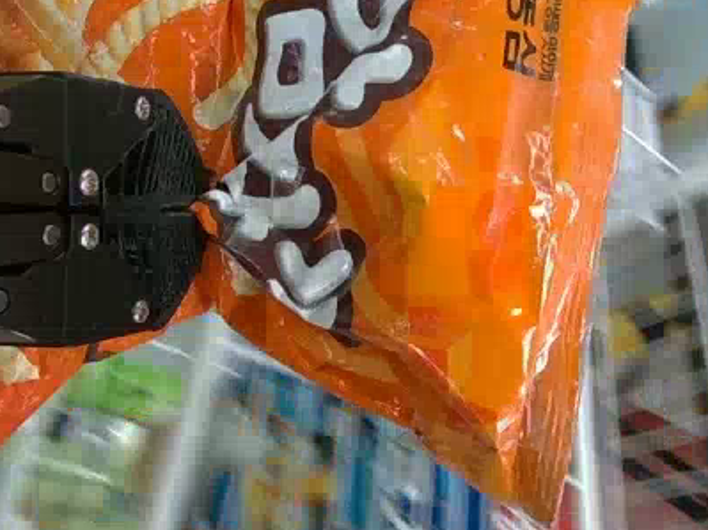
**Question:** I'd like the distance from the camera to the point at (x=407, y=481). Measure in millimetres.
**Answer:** approx. 408 millimetres

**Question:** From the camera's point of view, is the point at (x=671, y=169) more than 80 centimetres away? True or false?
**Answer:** false

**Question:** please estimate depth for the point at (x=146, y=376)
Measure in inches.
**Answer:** approx. 31.5 inches

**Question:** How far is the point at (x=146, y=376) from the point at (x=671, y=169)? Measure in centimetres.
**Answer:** approx. 59.0 centimetres

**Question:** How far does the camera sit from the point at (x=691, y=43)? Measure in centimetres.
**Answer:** approx. 194.5 centimetres

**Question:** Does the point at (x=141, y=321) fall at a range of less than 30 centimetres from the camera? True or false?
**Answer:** true

